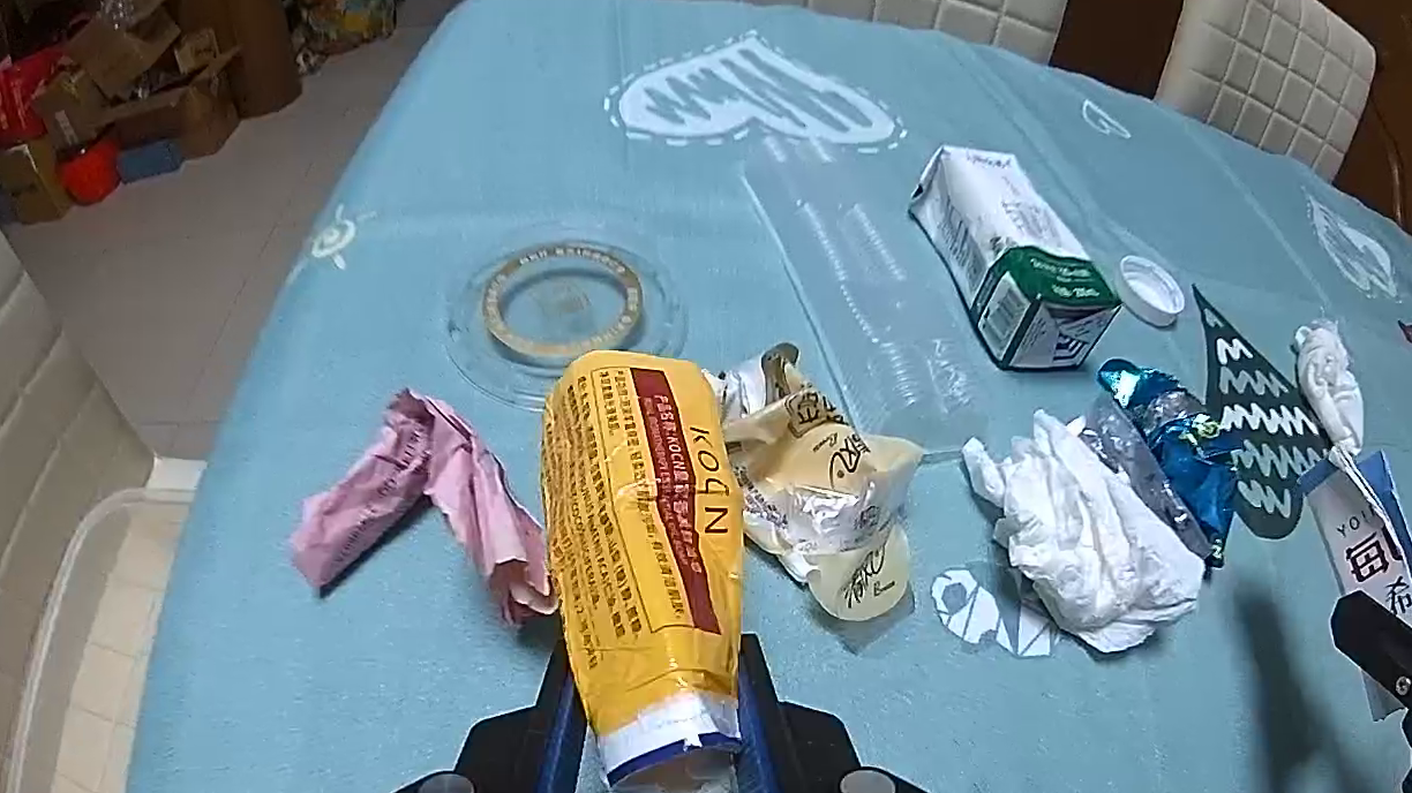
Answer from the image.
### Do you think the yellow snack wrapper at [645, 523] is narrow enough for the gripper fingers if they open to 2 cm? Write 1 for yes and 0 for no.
0

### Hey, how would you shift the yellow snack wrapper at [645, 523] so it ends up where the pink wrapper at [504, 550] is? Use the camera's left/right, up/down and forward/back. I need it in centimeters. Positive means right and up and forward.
(-3.1, -0.8, 3.3)

